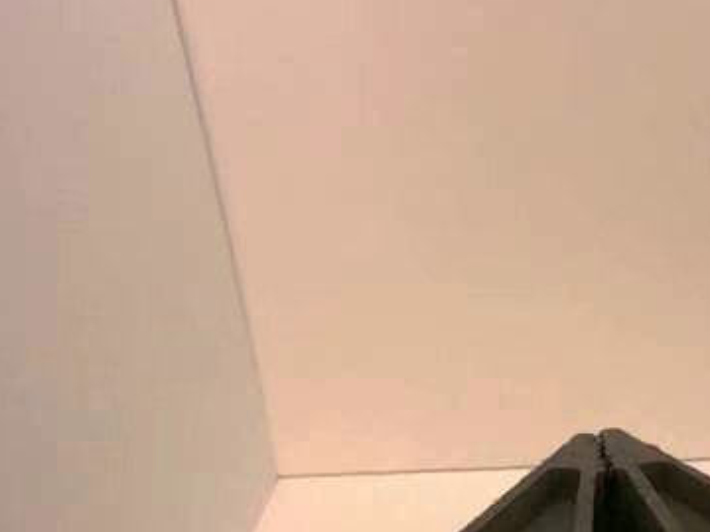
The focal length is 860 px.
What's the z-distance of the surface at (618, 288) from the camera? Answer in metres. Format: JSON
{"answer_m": 0.615}

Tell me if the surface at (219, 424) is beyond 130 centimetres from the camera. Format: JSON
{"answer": false}

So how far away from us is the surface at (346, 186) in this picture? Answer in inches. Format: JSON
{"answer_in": 24.7}

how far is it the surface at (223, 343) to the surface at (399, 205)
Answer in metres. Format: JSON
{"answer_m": 0.162}

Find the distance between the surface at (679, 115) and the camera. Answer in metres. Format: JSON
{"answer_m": 0.562}

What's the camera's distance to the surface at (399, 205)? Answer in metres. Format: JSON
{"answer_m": 0.625}

